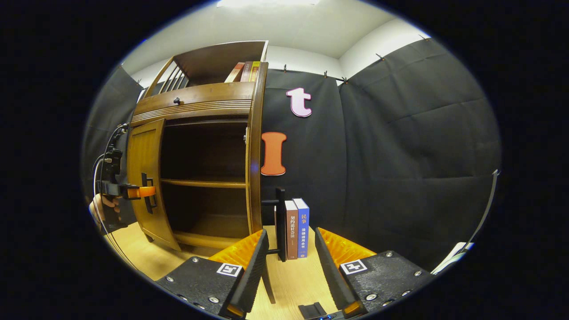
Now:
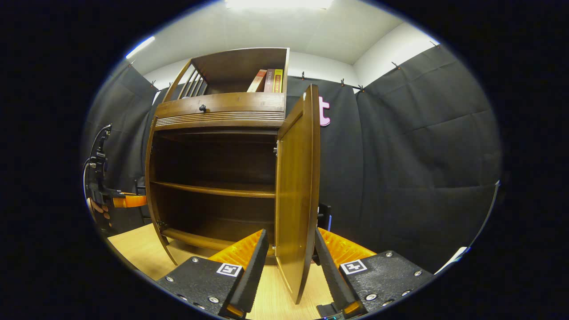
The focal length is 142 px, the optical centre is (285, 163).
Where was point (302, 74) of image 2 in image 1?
[284, 67]
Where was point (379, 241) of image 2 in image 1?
[368, 234]
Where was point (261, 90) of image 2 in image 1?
[237, 81]
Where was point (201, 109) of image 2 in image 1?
[175, 102]
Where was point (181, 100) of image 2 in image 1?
[160, 95]
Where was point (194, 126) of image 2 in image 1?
[169, 119]
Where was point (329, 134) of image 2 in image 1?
[310, 125]
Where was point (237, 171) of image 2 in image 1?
[215, 164]
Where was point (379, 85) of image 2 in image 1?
[362, 76]
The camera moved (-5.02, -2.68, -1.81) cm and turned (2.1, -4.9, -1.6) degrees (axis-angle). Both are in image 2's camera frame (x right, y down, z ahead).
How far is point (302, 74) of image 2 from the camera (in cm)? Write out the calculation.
Same point in image 1: (284, 67)
Lens distortion: too large to triangulate
Depth ≈ 105.6 cm
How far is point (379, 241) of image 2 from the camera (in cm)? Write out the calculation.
Same point in image 1: (368, 234)
Lens distortion: too large to triangulate
Depth ≈ 66.2 cm
